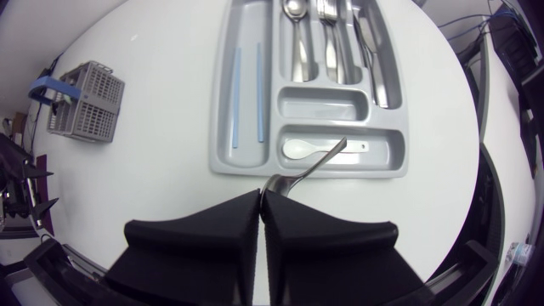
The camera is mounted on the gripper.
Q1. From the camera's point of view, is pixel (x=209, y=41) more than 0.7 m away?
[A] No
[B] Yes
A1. A

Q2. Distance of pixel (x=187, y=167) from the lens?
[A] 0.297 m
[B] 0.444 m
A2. A

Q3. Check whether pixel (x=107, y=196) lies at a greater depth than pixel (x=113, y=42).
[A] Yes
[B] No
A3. B

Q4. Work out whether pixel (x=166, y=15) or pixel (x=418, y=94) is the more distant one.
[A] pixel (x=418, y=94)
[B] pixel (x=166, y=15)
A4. B

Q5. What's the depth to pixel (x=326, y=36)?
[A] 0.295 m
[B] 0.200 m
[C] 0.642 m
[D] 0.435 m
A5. A

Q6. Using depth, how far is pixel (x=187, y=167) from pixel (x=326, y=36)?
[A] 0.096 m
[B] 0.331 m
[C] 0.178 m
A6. B

